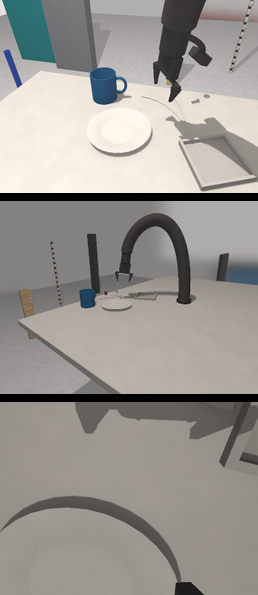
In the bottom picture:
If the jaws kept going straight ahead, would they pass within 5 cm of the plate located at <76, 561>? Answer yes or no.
no
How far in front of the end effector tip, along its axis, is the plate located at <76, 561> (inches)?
5.2 in
